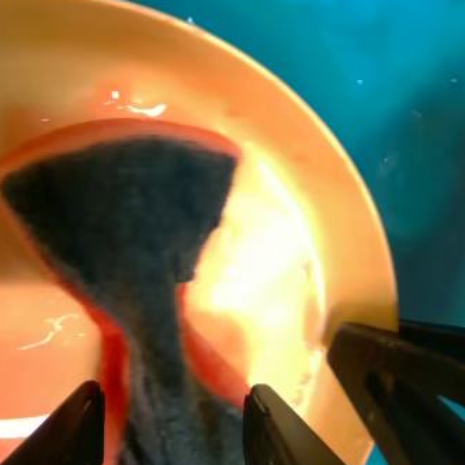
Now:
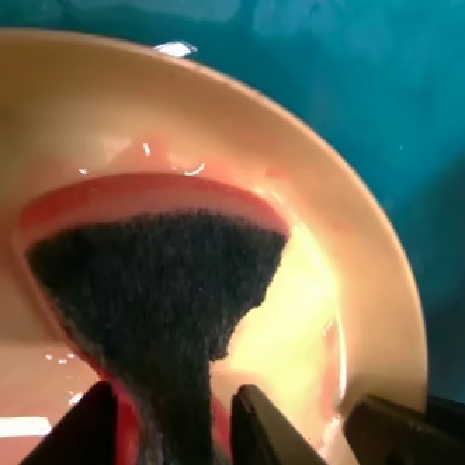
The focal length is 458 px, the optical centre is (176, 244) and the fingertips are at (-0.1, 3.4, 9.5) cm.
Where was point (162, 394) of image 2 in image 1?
[134, 307]
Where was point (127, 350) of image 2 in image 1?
[99, 271]
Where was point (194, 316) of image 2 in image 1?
[151, 231]
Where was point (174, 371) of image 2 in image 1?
[140, 283]
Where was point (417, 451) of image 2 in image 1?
[389, 364]
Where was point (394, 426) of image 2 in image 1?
[368, 346]
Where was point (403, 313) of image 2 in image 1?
[368, 240]
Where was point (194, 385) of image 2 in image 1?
[157, 295]
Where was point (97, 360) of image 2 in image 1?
[74, 284]
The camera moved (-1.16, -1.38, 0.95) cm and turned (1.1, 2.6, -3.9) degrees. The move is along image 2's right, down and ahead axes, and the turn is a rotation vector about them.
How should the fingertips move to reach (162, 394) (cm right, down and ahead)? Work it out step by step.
Match in image 1: (134, 307)
Lens distortion: small
Corrected for the turn = (134, 307) rotated by (-1.1, -2.6, 3.9) degrees = (108, 313)
Disparity in y = 313 − 394 = -81 px
Pixels from centre = 313 − 244 = 69 px
Depth = (focal length × move down − pixels from centre × move ahead) / disparity = (458 × (-1.38) − 69 × 0.95) / (-81) = (-632.04 − 65.55) / (-81) = -697.59 / (-81) = 8.6 cm
Right of the camera = (x − centre x) × depth / focal length = (162 − 176) × 8.6 / 458 = -0.3 cm
Down from the camera = (y − centre y) × depth / focal length = (394 − 244) × 8.6 / 458 = 2.8 cm
From the fingertips = (right, down, depth) − fingertips = (-0.3, 2.8, 8.6) − (-0.1, 3.4, 9.5) = (-0.2, -0.6, -0.9) cm
Would closing now pinch that exact spot? yes
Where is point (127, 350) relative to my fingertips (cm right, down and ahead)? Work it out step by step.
Match in image 1: (99, 271)
Lens distortion: small
Corrected for the turn = (99, 271) rotated by (-1.1, -2.6, 3.9) degrees = (75, 274)
Disparity in y = 274 − 350 = -76 px
Pixels from centre = 274 − 244 = 30 px
Depth = (focal length × move down − pixels from centre × move ahead) / disparity = (458 × (-1.38) − 30 × 0.95) / (-76) = (-632.04 − 28.5) / (-76) = -660.54 / (-76) = 8.7 cm
Right of the camera = (x − centre x) × depth / focal length = (127 − 176) × 8.7 / 458 = -0.9 cm
Down from the camera = (y − centre y) × depth / focal length = (350 − 244) × 8.7 / 458 = 2.0 cm
From the fingertips = (right, down, depth) − fingertips = (-0.9, 2.0, 8.7) − (-0.1, 3.4, 9.5) = (-0.8, -1.4, -0.8) cm
Would closing now pinch that exact spot? maybe
